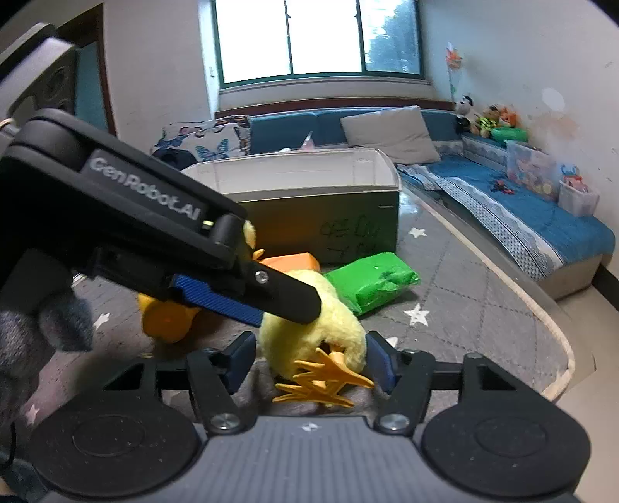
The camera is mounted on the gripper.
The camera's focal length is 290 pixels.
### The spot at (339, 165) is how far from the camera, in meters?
About 0.392 m.

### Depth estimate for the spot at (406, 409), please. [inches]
It's about 2.4 in away.

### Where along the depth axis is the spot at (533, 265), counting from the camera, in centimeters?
The spot at (533, 265) sits about 85.7 cm away.

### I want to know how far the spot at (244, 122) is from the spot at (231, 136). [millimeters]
Somewhere around 140 mm.

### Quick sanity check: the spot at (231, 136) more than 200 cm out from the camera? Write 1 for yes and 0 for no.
0

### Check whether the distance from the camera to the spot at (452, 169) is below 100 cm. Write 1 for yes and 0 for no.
0

